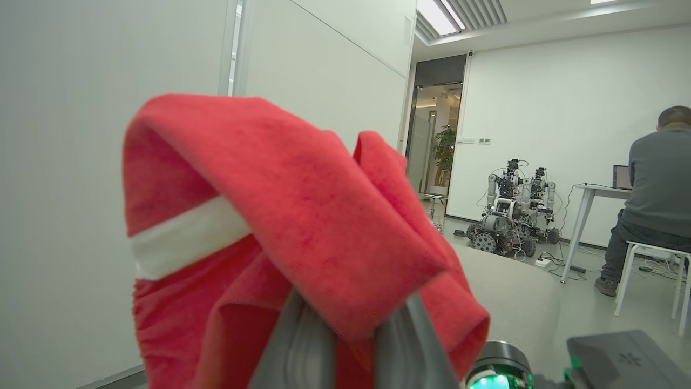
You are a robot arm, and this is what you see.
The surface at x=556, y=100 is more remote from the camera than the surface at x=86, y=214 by 2.69 m.
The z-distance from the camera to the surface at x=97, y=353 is 0.61 m.
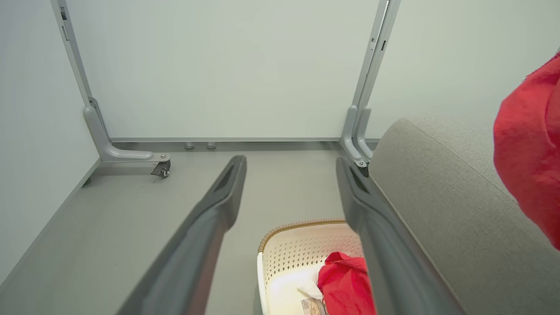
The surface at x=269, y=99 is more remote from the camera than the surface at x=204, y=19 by 0.19 m.
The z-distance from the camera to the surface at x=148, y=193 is 0.73 m.
